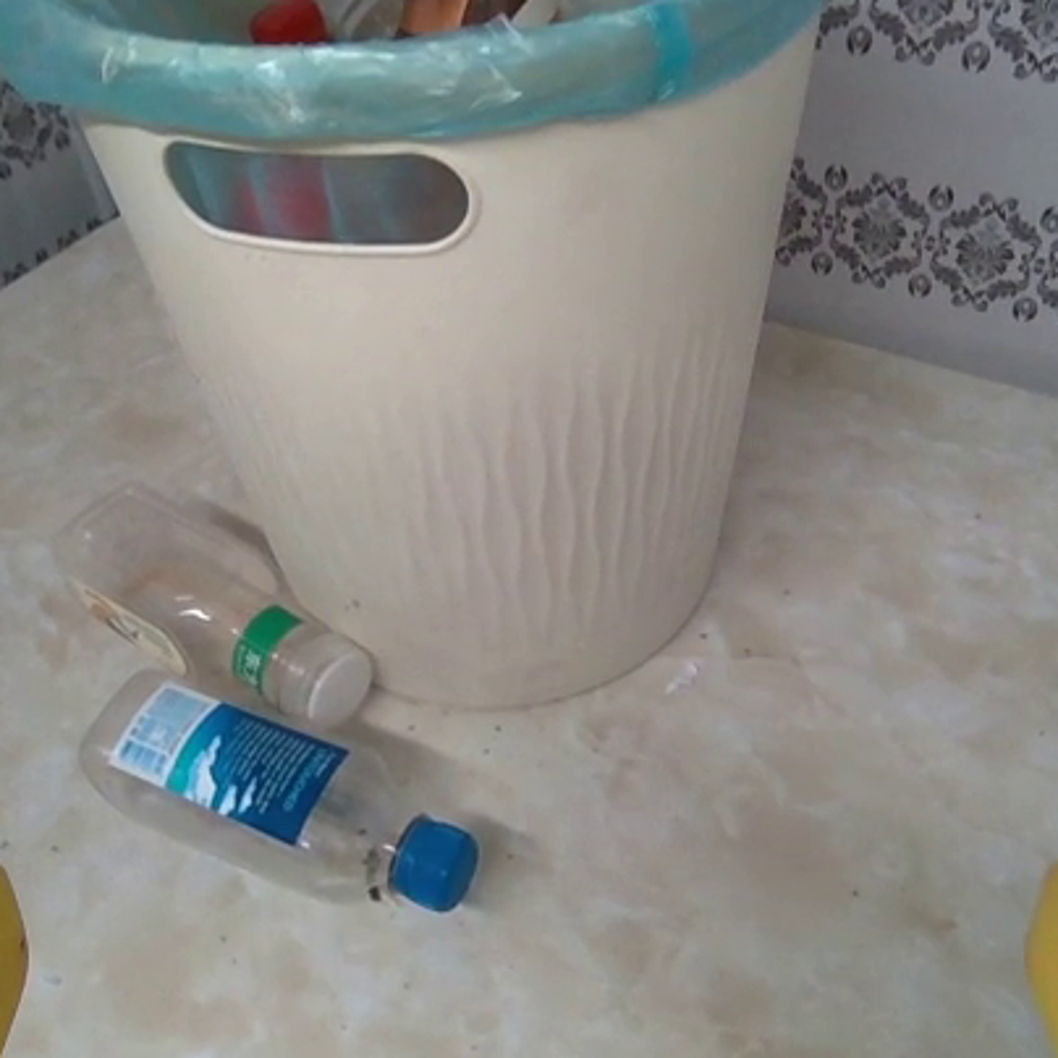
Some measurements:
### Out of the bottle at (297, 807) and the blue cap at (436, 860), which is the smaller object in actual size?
the blue cap

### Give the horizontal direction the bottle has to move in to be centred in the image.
right

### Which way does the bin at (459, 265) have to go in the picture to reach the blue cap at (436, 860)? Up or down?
down

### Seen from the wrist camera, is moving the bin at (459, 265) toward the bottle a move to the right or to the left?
left

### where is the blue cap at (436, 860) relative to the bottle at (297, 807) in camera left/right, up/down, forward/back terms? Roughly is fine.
right by 2 inches, down by 1 inch, back by 0 inches

